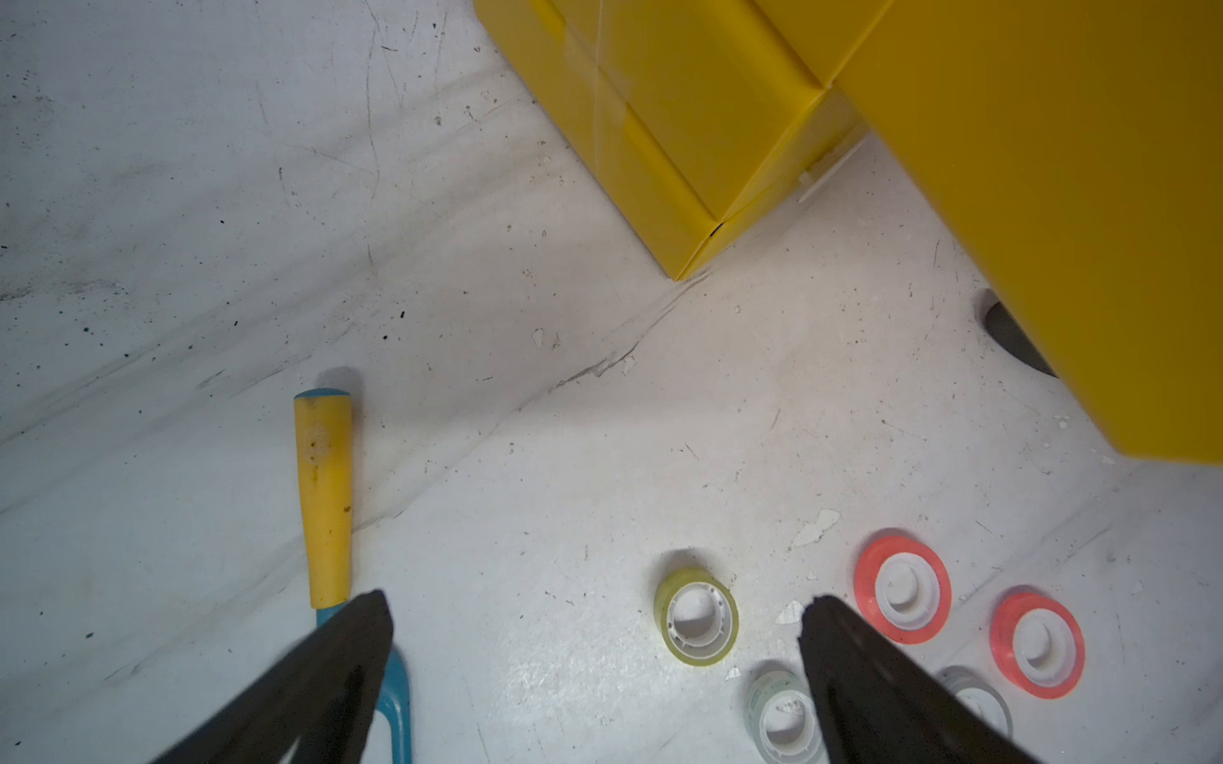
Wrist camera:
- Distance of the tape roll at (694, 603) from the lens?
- Maybe 24.4 cm.
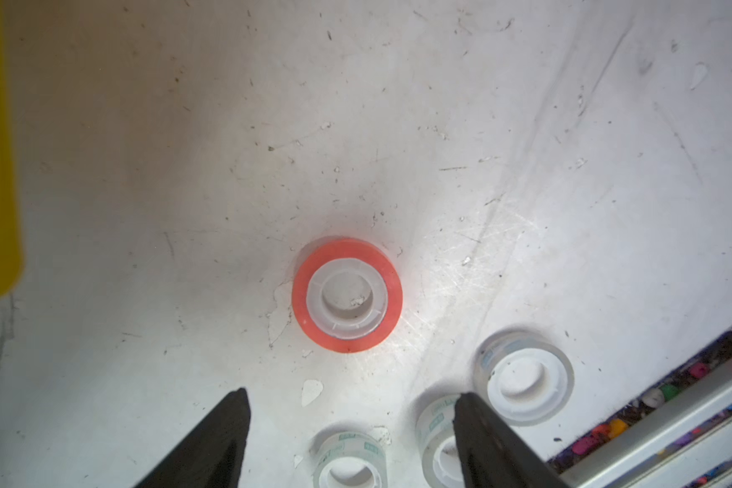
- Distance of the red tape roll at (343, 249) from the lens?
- Maybe 13.8 cm.
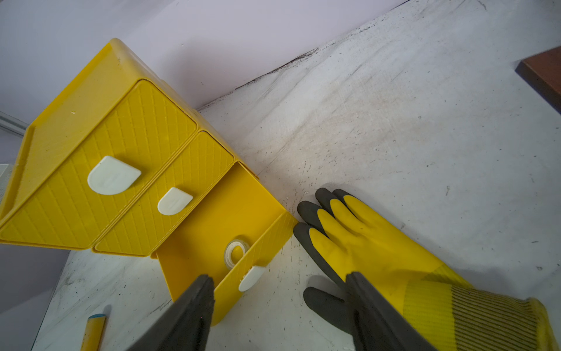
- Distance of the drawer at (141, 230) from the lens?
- Maybe 25.6 cm.
